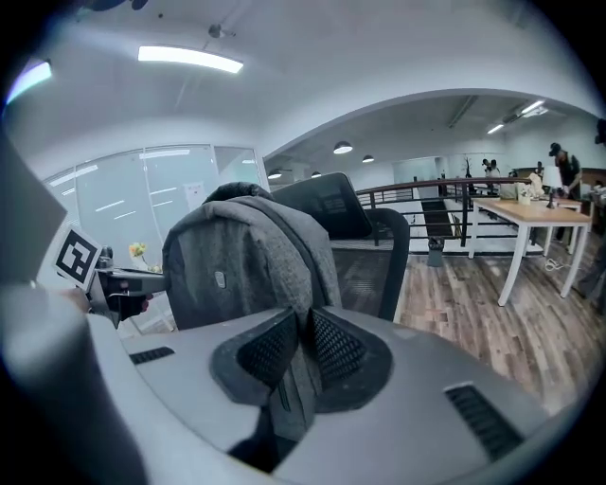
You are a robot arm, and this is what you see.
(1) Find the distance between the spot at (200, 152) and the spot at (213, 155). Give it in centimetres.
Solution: 24.2 centimetres
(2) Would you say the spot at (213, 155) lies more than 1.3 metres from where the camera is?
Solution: yes
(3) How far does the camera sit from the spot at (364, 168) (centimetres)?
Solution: 489.9 centimetres
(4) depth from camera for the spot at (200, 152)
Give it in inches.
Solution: 72.2 inches
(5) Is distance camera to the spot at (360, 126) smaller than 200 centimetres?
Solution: no
